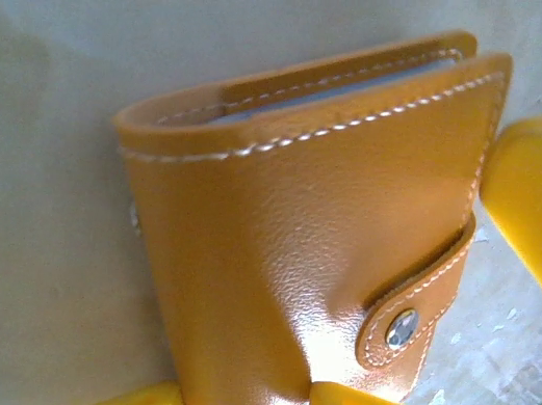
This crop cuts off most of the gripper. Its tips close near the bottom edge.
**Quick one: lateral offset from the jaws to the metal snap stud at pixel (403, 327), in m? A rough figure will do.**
0.04 m right

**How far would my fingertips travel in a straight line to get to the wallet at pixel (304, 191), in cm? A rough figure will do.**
5 cm

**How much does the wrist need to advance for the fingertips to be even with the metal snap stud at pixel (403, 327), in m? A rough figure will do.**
0.01 m

